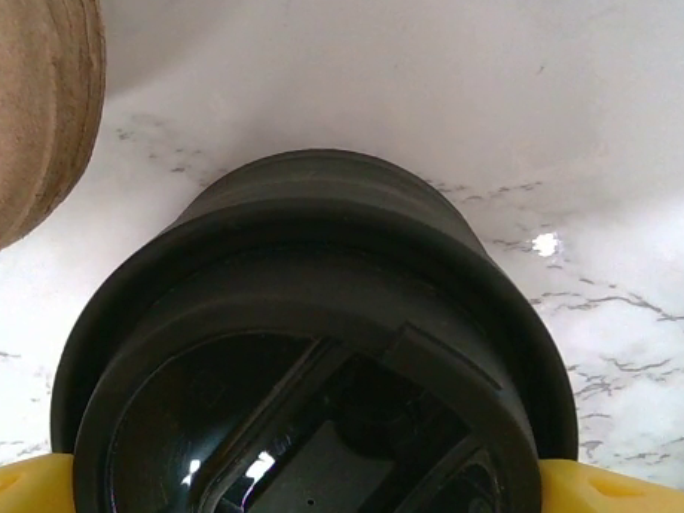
I want to know how far point x=333, y=290 is from the camera. Report lengths in cm. Answer in JSON.
Answer:
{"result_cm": 8}
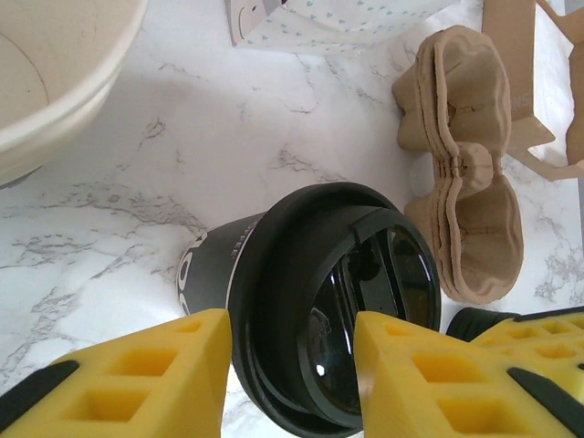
I want to know how far point x=480, y=281 is from the camera. Report lengths in cm. Answer in JSON.
Answer:
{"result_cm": 28}
